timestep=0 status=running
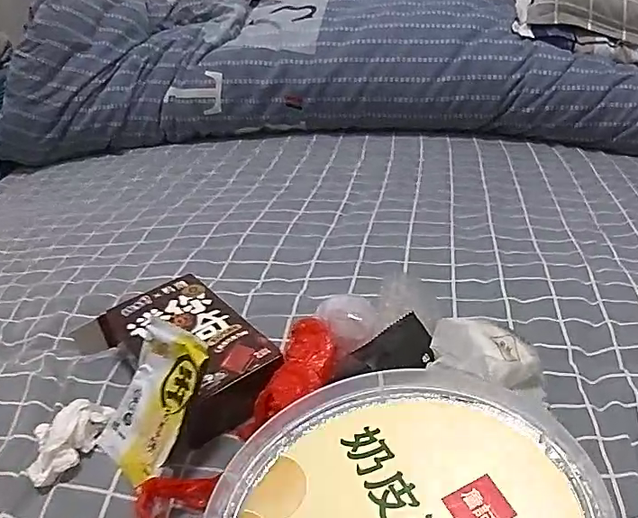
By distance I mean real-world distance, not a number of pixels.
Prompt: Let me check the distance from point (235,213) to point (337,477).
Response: About 0.68 metres

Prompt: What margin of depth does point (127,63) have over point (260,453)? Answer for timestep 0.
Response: About 0.97 metres

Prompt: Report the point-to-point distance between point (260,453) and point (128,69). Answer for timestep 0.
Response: About 1.14 metres

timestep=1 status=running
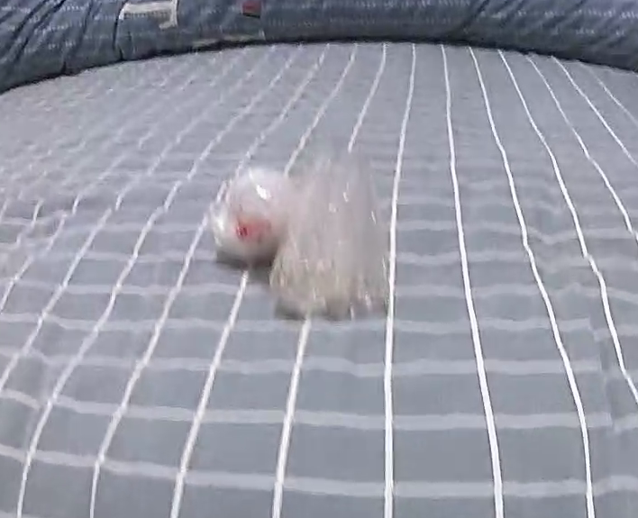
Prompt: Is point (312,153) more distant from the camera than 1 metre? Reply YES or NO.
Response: NO

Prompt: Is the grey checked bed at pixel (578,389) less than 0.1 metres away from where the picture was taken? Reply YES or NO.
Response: NO

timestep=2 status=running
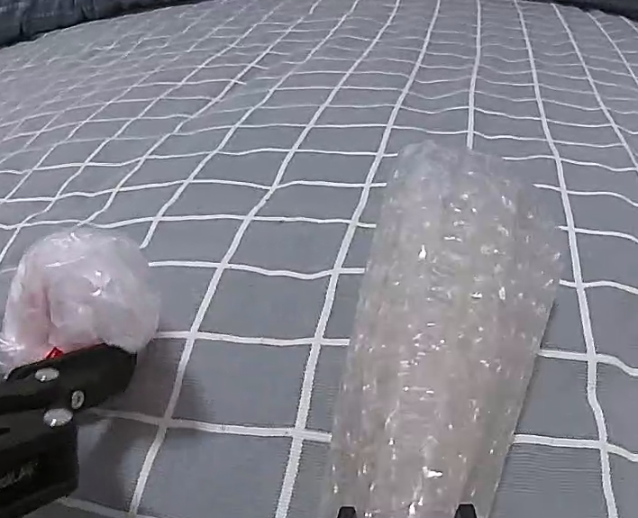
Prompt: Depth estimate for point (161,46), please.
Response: About 0.60 metres

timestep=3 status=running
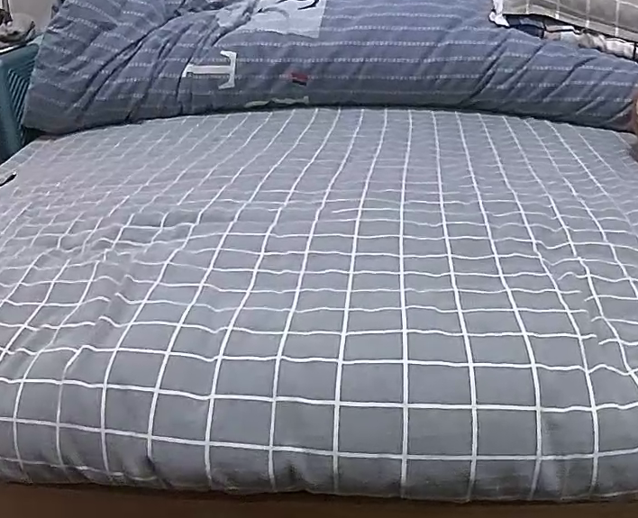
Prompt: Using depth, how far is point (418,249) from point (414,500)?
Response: About 0.27 metres

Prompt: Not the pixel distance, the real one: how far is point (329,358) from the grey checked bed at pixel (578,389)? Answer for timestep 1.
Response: About 0.14 metres

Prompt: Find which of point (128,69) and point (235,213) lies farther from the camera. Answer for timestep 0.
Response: Point (128,69)

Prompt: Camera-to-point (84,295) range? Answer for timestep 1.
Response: About 0.39 metres

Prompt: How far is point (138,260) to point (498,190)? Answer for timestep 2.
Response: About 0.12 metres

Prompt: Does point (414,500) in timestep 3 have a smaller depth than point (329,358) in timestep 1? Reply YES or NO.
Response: NO

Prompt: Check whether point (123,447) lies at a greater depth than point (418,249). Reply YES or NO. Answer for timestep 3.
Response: NO

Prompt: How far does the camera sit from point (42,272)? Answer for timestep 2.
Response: About 0.17 metres

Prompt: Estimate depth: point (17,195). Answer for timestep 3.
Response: About 0.91 metres

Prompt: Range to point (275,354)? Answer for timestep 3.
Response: About 0.44 metres

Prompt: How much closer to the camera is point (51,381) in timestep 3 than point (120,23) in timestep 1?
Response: 0.55 metres

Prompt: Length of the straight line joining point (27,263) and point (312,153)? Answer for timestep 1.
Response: About 0.28 metres

